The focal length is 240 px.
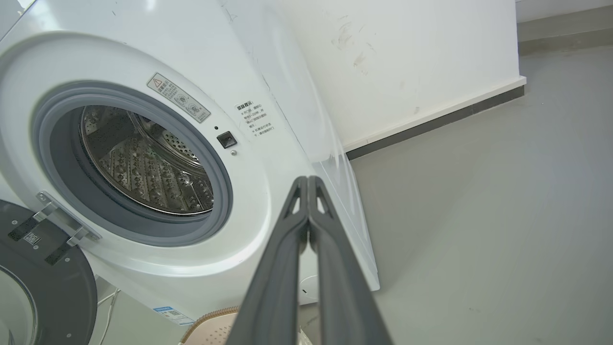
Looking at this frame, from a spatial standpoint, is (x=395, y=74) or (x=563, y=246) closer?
(x=563, y=246)

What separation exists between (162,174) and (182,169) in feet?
0.220

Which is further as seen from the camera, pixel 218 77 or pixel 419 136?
pixel 419 136

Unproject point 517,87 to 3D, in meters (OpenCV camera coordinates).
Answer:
(0.772, -0.296, 0.830)

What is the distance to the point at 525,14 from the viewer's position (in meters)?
1.140

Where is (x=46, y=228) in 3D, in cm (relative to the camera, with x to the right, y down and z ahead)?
(-50.0, 11.4, 43.2)

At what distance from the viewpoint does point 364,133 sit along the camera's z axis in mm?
980

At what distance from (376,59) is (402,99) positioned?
0.180m

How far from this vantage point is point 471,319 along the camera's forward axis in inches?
16.95

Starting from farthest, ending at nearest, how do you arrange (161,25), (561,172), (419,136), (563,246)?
(419,136) > (561,172) > (563,246) > (161,25)

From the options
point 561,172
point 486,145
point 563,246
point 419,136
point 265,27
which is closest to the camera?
point 265,27

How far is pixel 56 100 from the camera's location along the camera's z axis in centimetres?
32.6

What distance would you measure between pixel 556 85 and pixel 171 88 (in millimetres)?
1192

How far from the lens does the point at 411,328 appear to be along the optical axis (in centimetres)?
46.7

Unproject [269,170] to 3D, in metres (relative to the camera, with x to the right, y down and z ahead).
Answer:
(-0.054, 0.001, 0.355)

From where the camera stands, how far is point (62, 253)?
1.455ft

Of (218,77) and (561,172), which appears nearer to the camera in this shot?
(218,77)

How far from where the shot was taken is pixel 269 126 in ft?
1.033

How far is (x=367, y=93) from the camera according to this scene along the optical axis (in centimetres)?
88.9

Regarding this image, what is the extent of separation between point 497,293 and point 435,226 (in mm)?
198

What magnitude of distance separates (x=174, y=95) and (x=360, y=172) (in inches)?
29.90

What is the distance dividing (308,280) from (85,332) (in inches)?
18.80

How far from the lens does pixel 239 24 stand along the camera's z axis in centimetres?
26.6
